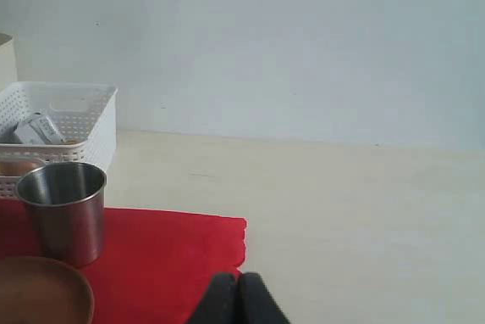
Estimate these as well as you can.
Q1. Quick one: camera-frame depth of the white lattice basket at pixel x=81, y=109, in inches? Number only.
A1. 24.7

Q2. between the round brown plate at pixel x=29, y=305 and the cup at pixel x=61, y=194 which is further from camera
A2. cup

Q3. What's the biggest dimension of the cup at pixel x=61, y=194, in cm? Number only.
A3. 9.3

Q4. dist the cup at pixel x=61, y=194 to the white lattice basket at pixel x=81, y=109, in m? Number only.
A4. 0.249

